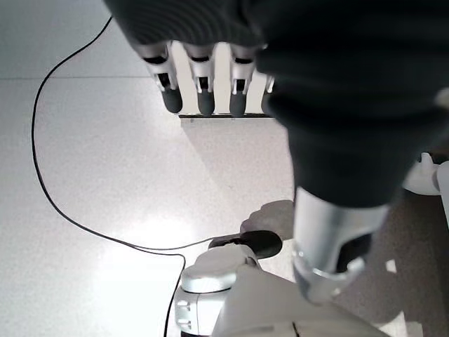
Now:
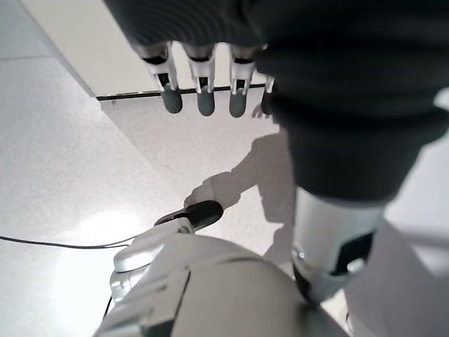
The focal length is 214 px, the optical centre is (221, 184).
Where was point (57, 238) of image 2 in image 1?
[124, 236]
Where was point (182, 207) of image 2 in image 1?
[239, 231]
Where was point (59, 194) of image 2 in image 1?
[133, 197]
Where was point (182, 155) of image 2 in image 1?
[246, 177]
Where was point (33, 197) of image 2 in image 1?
[113, 196]
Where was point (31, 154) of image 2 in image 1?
[119, 159]
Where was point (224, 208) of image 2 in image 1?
[283, 241]
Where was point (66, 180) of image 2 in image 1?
[141, 185]
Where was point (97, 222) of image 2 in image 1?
[160, 229]
